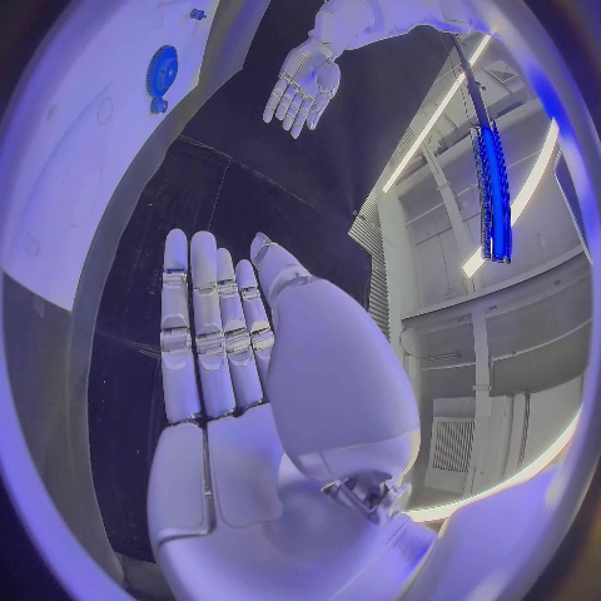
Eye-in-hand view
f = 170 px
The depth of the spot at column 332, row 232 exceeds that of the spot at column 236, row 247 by 0.32 m.
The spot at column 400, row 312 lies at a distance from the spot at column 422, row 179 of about 1.76 m.
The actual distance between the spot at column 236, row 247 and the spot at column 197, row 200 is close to 0.30 m.
